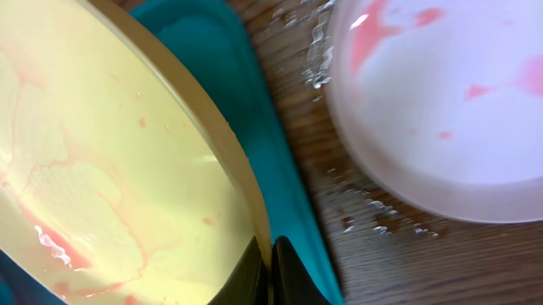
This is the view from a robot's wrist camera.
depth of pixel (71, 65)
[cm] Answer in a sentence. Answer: Seen from the camera, pixel (71, 65) lies at a depth of 11.1cm.
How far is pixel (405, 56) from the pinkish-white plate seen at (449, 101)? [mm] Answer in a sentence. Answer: The direct distance between pixel (405, 56) and the pinkish-white plate seen at (449, 101) works out to 39mm.
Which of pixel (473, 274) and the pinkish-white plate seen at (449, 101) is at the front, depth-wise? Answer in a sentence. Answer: Checking pixel (473, 274) against the pinkish-white plate seen at (449, 101), the one with less depth is the pinkish-white plate seen at (449, 101).
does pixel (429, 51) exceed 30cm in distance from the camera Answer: no
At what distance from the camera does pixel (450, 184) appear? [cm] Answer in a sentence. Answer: In camera coordinates, pixel (450, 184) has a depth of 17.8cm.
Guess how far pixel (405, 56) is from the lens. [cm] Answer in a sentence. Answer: Pixel (405, 56) is at a depth of 16.7cm.
